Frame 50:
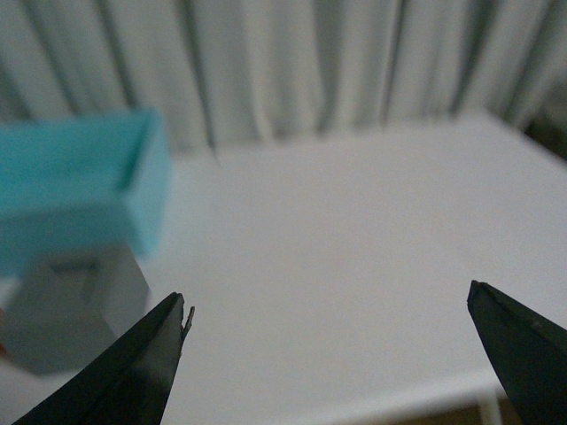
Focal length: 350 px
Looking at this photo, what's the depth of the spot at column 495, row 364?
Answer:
9.0 cm
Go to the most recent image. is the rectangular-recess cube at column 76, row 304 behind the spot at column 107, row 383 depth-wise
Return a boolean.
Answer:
true
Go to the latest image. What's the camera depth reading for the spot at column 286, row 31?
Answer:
52.6 cm
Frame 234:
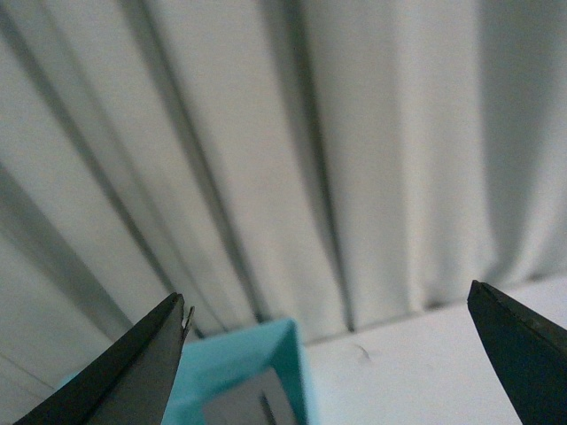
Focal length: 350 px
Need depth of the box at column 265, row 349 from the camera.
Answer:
44.8 cm
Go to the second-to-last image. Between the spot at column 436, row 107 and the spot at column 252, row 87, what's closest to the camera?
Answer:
the spot at column 252, row 87
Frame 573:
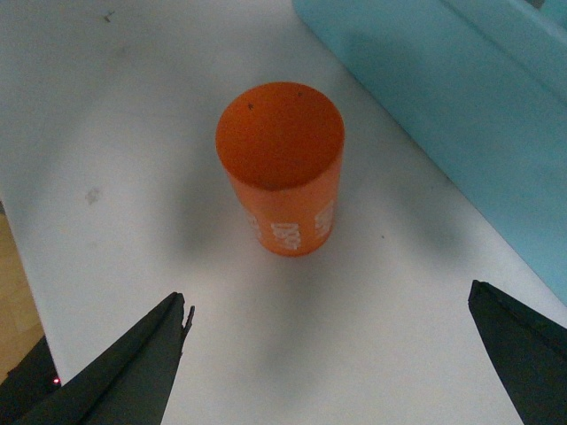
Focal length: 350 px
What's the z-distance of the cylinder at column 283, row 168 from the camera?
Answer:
11.5 cm
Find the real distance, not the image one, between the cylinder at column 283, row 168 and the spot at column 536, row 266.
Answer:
13.6 cm
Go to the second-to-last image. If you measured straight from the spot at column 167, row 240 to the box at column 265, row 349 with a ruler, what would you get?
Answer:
19.1 cm
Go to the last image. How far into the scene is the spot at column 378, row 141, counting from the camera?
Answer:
21.3 cm
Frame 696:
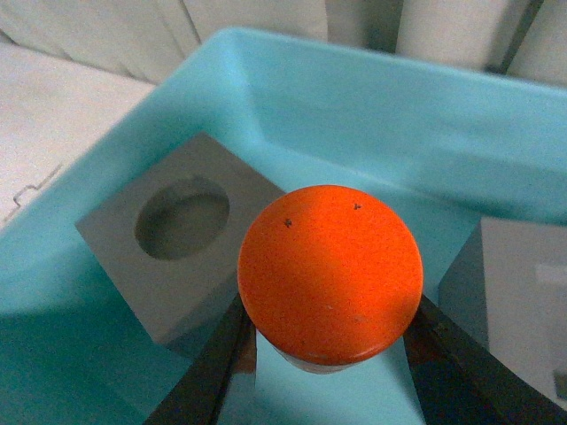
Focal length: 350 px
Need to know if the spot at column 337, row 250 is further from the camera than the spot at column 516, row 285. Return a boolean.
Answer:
false
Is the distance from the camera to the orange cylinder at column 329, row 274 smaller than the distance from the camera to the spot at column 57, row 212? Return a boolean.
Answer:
true
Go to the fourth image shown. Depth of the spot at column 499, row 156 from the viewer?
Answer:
20.2 cm
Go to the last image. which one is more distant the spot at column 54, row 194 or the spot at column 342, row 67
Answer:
the spot at column 342, row 67
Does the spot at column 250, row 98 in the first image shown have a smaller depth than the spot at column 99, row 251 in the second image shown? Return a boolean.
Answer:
false
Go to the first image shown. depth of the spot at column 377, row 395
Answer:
33.4 cm
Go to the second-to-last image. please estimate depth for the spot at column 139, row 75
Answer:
23.7 cm
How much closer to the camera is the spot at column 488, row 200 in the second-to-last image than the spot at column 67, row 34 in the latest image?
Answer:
21.4 cm
